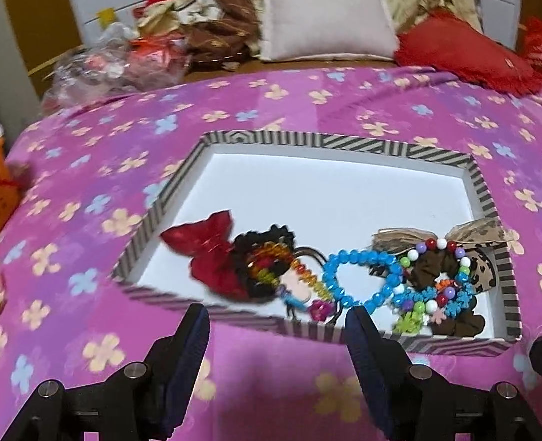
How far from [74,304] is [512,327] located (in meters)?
0.392

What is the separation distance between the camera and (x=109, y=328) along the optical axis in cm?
24.0

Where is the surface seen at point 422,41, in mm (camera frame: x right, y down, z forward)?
(410, -500, 672)

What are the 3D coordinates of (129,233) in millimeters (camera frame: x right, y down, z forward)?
(-158, 13, 320)

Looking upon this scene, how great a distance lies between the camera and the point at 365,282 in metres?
0.247

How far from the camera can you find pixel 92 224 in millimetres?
335

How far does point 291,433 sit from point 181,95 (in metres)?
0.619

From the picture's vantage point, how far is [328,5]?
74.3cm

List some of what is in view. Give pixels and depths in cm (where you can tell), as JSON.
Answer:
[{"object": "leopard bow", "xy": [480, 237], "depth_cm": 22.2}, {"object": "striped-rim box", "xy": [330, 142], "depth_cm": 34.9}, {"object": "red bow", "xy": [207, 244], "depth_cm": 26.7}, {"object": "brown scrunchie", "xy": [435, 272], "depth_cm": 21.7}, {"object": "blue bead bracelet", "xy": [359, 276]}]

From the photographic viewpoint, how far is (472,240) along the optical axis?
224mm

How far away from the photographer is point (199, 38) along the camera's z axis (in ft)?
2.463

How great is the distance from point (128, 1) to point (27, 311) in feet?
3.585

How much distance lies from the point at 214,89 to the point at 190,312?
57.3cm

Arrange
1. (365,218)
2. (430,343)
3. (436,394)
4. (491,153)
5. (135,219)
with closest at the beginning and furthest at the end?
(436,394)
(430,343)
(365,218)
(135,219)
(491,153)

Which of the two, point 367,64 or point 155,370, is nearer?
point 155,370

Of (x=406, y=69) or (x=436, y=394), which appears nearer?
(x=436, y=394)

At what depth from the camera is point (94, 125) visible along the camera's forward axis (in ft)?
1.856

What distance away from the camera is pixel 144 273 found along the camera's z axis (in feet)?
0.904
